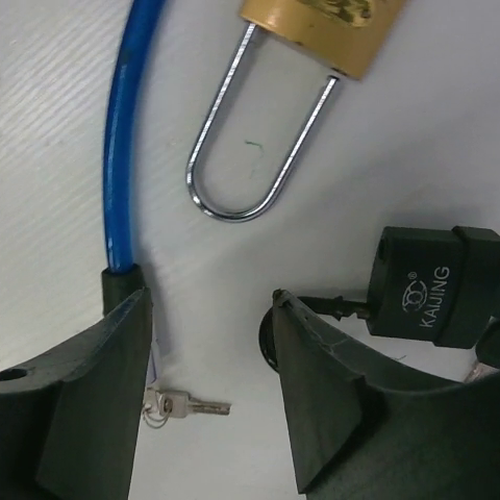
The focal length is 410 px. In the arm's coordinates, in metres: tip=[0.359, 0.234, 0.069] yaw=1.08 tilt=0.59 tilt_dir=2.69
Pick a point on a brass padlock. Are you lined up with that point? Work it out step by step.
Brass padlock: at (346, 31)
Where the gripper would land: (216, 251)
Gap right in the image ~ 0.051 m
Gap up in the image ~ 0.095 m
Image right, in the arm's axes = (cos(yaw), sin(yaw)) = (cos(1.08), sin(1.08)) = (0.471, 0.882)
Image up, in the arm's axes = (-sin(yaw), cos(yaw)) = (-0.882, 0.471)
Move = gap right * image right + gap up * image up = 0.051 * (0.471, 0.882) + 0.095 * (-0.882, 0.471) = (-0.060, 0.090) m
Goal = tip + move = (0.359, 0.234) + (-0.060, 0.090) = (0.299, 0.324) m
Distance to move = sqrt((-0.060)**2 + 0.090**2) = 0.108 m
Lined up (within 0.02 m)? 0.108 >= 0.02, so no
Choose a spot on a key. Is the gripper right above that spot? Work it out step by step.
Key: at (177, 403)
Where the gripper would land: (216, 251)
Gap right in the image ~ -0.022 m
Gap up in the image ~ -0.092 m
Image right, in the arm's axes = (cos(yaw), sin(yaw)) = (cos(1.08), sin(1.08)) = (0.471, 0.882)
Image up, in the arm's axes = (-sin(yaw), cos(yaw)) = (-0.882, 0.471)
Move = gap right * image right + gap up * image up = -0.022 * (0.471, 0.882) + (-0.092) * (-0.882, 0.471) = (0.071, -0.063) m
Goal = tip + move = (0.359, 0.234) + (0.071, -0.063) = (0.430, 0.171) m
Distance to move = sqrt(0.071**2 + (-0.063)**2) = 0.095 m
Lined up (within 0.02 m)? 0.095 >= 0.02, so no
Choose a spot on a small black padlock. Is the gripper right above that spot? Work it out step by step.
Small black padlock: at (433, 289)
Where the gripper would land: (216, 251)
Gap right in the image ~ 0.096 m
Gap up in the image ~ -0.008 m
Image right, in the arm's axes = (cos(yaw), sin(yaw)) = (cos(1.08), sin(1.08)) = (0.471, 0.882)
Image up, in the arm's axes = (-sin(yaw), cos(yaw)) = (-0.882, 0.471)
Move = gap right * image right + gap up * image up = 0.096 * (0.471, 0.882) + (-0.008) * (-0.882, 0.471) = (0.052, 0.081) m
Goal = tip + move = (0.359, 0.234) + (0.052, 0.081) = (0.411, 0.315) m
Distance to move = sqrt(0.052**2 + 0.081**2) = 0.096 m
Lined up (within 0.02 m)? 0.096 >= 0.02, so no
